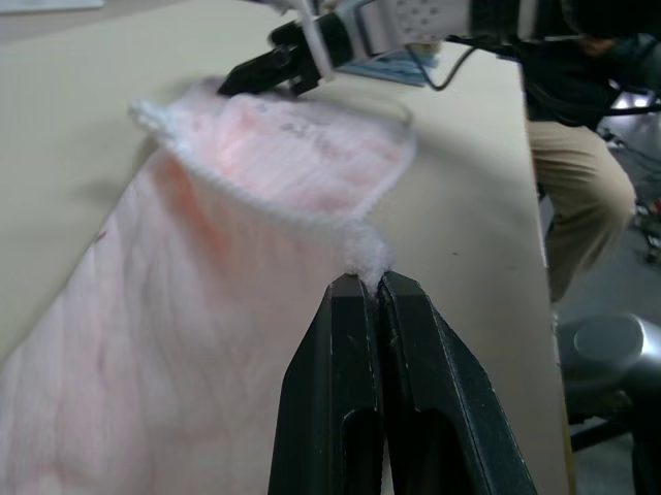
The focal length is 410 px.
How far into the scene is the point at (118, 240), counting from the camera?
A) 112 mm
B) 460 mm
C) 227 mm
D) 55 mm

C) 227 mm

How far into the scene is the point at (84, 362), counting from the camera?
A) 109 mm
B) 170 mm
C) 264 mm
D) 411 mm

B) 170 mm

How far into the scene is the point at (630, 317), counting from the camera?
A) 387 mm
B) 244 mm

A) 387 mm

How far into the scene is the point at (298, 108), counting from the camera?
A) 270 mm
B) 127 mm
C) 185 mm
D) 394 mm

D) 394 mm

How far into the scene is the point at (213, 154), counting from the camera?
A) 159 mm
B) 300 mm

B) 300 mm

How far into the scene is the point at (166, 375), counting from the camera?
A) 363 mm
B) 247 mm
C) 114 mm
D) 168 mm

D) 168 mm

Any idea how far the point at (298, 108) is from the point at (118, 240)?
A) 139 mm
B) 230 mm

B) 230 mm

